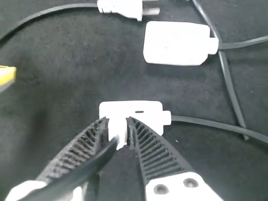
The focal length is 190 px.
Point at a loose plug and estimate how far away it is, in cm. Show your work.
Position in the image: (126, 6)
Edges: (99, 10), (159, 10)
Span in the image = 159 − 99 = 60 px
Physical span ≈ 5.4 cm
Depth = focal length × physical span / span in the image = 190 × 5.4 / 60 = 17.1 cm
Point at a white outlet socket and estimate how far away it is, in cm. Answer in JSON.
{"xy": [133, 113], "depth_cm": 14.5}
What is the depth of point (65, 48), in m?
0.179
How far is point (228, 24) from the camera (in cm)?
16.5
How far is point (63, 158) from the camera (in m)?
0.089
